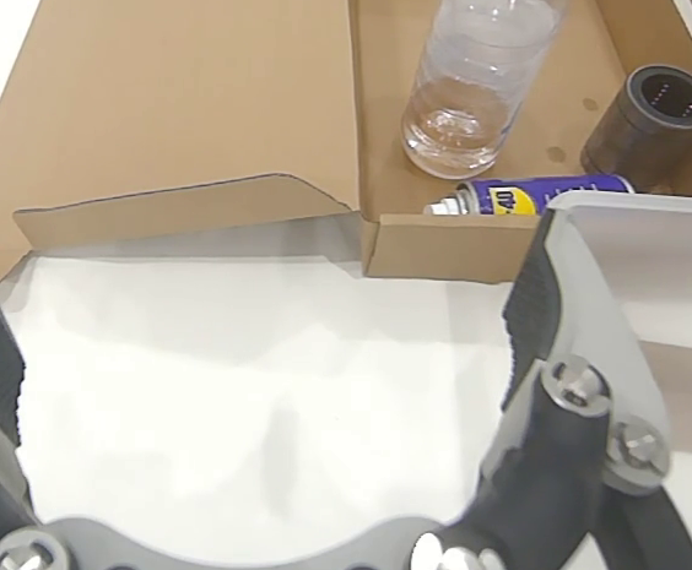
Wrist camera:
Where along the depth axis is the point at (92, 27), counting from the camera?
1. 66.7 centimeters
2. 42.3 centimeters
2
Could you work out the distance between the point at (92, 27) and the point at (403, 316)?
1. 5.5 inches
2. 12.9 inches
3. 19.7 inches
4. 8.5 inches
2
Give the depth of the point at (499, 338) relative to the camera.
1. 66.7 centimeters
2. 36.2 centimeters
2
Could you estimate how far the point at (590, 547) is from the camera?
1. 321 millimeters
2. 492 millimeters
1
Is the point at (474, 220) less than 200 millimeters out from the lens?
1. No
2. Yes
1
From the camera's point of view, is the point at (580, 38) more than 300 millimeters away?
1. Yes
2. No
1
